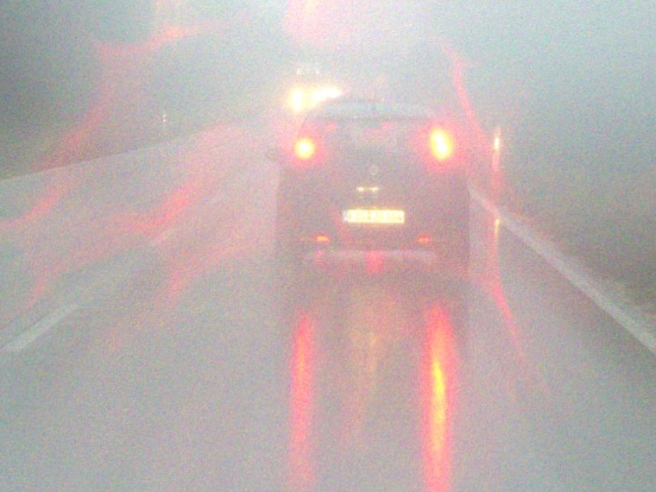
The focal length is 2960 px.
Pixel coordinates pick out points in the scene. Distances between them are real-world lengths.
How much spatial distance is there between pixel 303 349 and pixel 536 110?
96.7ft

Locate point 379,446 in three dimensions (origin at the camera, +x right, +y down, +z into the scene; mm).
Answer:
(416, 1623, 24156)

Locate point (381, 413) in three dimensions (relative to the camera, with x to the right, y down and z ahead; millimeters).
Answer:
(441, 1358, 24298)

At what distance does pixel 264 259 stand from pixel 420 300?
1.33 meters

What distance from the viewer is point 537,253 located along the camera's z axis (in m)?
24.3

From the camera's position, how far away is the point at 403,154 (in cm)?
2432

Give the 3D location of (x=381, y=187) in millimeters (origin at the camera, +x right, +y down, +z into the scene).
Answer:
(440, -477, 24287)

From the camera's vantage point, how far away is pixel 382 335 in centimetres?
2433

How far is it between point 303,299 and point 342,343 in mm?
492

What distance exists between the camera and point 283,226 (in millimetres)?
24141

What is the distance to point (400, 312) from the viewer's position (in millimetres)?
24338

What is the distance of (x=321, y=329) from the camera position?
2427 cm

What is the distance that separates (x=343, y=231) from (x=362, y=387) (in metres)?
1.29

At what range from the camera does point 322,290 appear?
79.8ft

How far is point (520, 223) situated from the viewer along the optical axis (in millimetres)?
24329

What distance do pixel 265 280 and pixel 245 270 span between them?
183mm

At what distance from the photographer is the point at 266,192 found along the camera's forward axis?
2449 cm

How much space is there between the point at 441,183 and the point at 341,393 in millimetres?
1895
